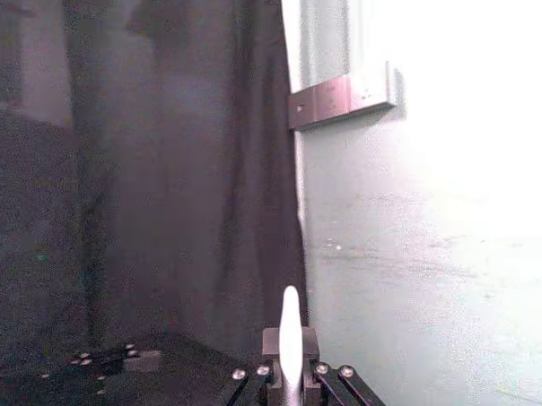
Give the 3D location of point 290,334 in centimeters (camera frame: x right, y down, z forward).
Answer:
(0.8, 5.4, 14.4)

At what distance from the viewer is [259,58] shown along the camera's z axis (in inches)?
33.47

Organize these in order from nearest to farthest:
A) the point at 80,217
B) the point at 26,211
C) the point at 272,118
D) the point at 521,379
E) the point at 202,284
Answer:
the point at 521,379, the point at 26,211, the point at 80,217, the point at 202,284, the point at 272,118

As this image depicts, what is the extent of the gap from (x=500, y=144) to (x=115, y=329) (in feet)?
2.61

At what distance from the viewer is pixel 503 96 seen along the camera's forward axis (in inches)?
22.87

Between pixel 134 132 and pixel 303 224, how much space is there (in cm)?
44.0

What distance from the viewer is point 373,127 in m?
0.74

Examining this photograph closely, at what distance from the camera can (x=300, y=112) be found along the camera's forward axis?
83.7 centimetres

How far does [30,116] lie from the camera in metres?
0.61

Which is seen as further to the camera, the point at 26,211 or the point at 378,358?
the point at 378,358

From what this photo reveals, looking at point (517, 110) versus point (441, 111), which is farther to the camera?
point (441, 111)

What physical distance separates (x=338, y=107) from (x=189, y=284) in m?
0.51

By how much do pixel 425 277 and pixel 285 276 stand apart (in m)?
0.31

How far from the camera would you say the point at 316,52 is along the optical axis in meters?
0.84

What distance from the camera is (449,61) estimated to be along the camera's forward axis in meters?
0.64

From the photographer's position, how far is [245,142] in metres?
0.84

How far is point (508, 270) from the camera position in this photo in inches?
22.73

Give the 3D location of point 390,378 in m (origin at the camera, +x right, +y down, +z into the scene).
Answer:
(0.245, 0.360, 0.717)

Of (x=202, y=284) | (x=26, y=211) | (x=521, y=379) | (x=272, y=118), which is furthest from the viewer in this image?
(x=272, y=118)

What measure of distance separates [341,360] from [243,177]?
479 mm

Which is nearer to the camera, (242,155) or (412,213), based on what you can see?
(412,213)

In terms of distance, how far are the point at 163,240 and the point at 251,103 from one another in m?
0.38

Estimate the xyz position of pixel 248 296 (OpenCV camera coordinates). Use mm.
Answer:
(-54, 221, 835)
